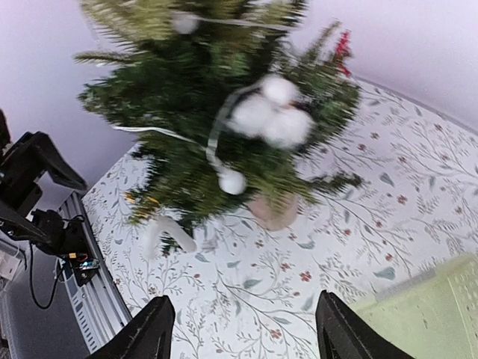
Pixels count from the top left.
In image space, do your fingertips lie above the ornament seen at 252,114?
no

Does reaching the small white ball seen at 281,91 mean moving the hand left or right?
right

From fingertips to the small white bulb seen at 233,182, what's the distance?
8.6 cm

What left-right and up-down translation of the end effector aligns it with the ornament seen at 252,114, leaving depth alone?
0.8 cm right, then 5.4 cm up

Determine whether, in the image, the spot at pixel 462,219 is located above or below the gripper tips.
above

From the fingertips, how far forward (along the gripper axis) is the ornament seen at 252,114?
11.2 cm

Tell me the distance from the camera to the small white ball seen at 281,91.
17.6 cm

